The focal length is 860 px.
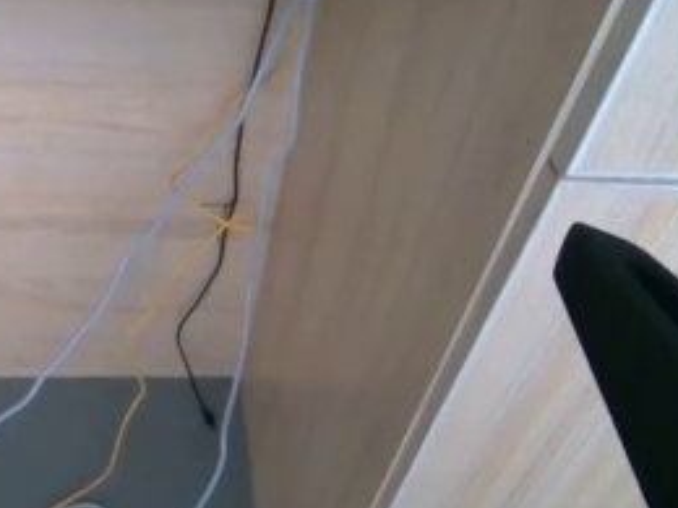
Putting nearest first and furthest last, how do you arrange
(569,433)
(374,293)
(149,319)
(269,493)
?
(569,433)
(374,293)
(269,493)
(149,319)

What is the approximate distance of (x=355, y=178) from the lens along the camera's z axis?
751mm

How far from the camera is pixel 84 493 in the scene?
111.8cm

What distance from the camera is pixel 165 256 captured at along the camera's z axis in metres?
1.100

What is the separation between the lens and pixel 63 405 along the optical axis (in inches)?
47.17

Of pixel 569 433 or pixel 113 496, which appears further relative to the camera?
pixel 113 496

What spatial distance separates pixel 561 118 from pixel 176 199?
66.5cm

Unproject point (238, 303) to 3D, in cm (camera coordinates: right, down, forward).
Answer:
(-13.7, 6.7, 117.8)

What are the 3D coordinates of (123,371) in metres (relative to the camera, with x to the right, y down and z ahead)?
(-0.314, 0.172, 1.249)

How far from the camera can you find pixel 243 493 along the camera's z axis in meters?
1.165

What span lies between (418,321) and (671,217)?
18.8cm

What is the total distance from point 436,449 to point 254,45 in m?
0.486

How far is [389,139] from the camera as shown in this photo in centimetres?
67.4

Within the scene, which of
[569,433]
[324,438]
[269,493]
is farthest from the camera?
[269,493]

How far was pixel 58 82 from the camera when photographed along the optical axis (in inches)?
35.55

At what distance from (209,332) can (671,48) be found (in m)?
0.890

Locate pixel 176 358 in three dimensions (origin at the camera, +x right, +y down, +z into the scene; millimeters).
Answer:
(-235, 151, 1244)

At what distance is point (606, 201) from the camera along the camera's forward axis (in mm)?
460

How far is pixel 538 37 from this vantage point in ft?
1.525

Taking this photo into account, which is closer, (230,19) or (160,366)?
(230,19)

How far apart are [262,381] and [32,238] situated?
1.116 ft

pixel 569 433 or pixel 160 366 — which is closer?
pixel 569 433

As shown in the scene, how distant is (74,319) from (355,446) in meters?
0.568
